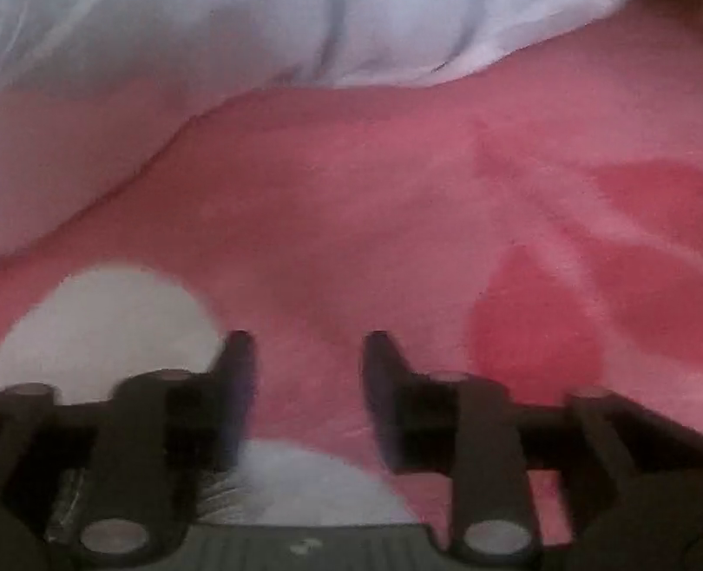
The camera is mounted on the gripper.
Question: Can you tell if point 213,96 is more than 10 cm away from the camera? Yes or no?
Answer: yes

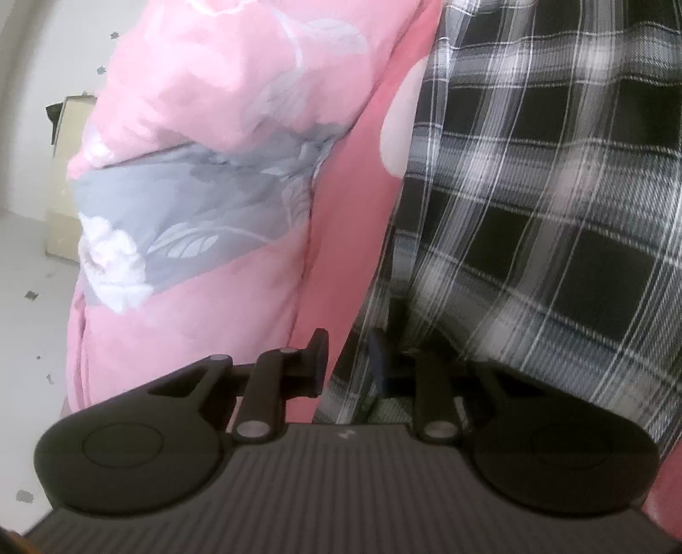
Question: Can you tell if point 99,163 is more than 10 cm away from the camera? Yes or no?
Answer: yes

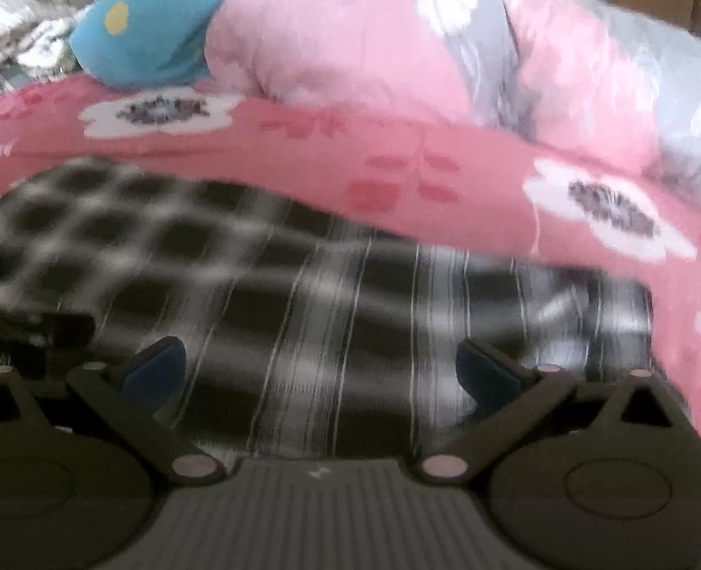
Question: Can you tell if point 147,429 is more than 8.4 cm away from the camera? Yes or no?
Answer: no

